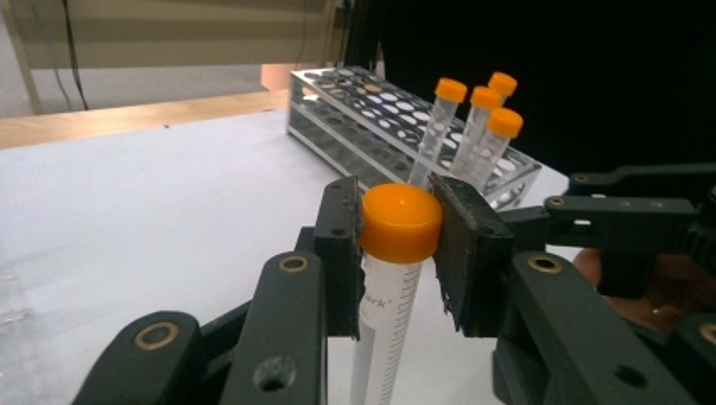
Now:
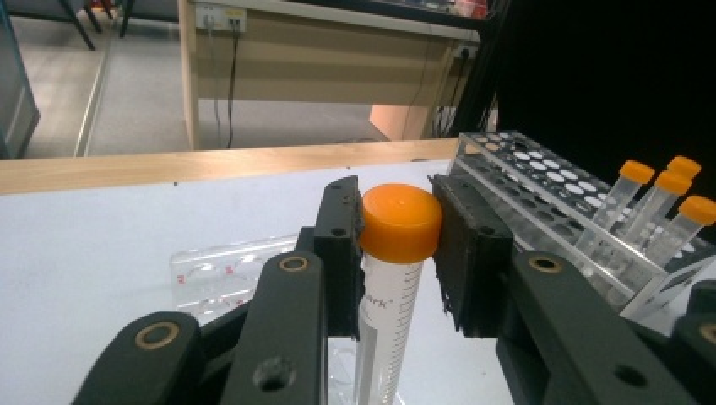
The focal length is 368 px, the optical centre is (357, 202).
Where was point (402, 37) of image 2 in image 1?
out of view
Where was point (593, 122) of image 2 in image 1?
[467, 64]
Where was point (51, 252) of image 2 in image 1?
out of view
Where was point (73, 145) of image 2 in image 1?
out of view
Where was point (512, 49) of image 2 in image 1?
out of view
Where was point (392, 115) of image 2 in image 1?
[282, 74]
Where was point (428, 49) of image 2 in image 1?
[305, 0]
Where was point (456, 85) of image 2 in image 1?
[342, 37]
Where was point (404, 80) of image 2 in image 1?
[285, 35]
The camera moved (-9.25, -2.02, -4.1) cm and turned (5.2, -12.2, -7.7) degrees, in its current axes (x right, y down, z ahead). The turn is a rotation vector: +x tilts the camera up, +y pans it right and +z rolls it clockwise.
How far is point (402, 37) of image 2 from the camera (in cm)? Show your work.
Match in image 1: out of view, so can't triangulate
Depth by eye ≈ 158.8 cm
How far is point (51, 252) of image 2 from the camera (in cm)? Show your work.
Match in image 1: out of view, so can't triangulate
Depth by eye ≈ 27.0 cm
